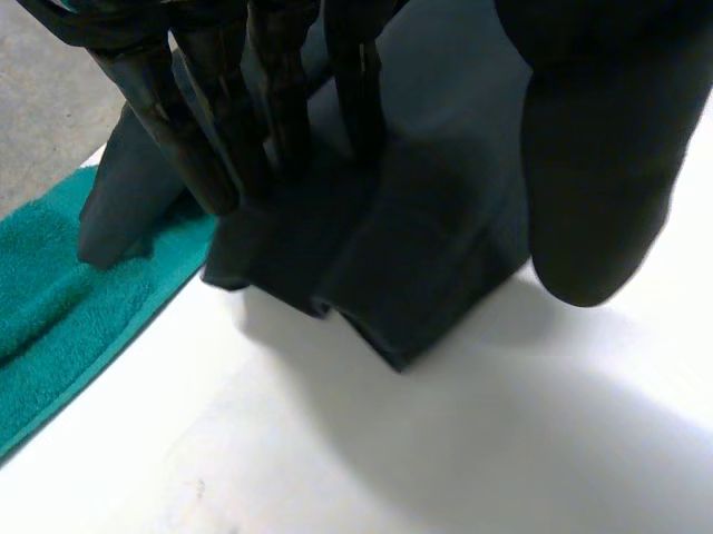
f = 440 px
**Question:** What's the distance from my viewpoint to the spot at (x=25, y=174)? Report lengths in cm. Tell me briefly.
**Answer:** Roughly 56.7 centimeters from the viewpoint.

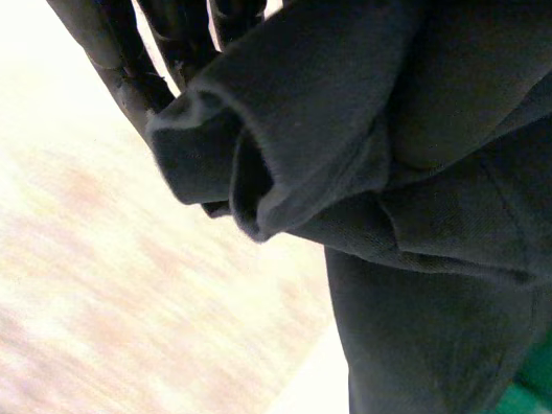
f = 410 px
**Question:** What's the distance from my viewpoint to the table at (x=86, y=286)? Report lengths in cm. Tell me briefly.
**Answer:** Roughly 57.9 centimeters from the viewpoint.

